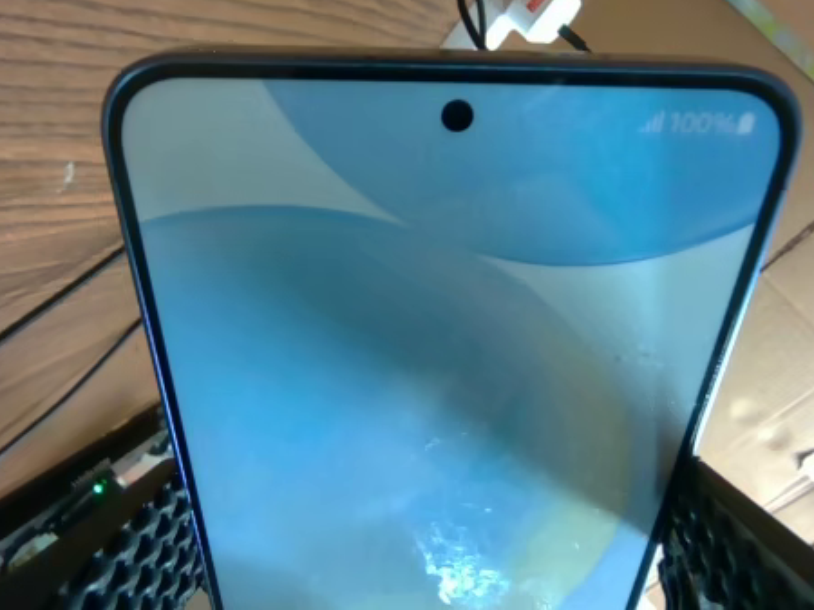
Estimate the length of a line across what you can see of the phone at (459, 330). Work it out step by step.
Physical size ~ 7.3 cm
Edge pixels: (149, 330), (735, 330)
Apparent size = 735 - 149 = 586 px
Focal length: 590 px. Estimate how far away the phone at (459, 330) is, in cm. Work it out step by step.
Depth = focal length * physical size / apparent size = 590 * 7.3 / 586 = 7.3 cm
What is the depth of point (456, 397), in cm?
7.9
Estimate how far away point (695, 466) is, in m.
0.09
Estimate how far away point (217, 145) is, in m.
0.06
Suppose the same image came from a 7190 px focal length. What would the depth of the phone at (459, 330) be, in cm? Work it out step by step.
Depth = focal length * physical size / apparent size = 7190 * 7.3 / 586 = 89.6 cm
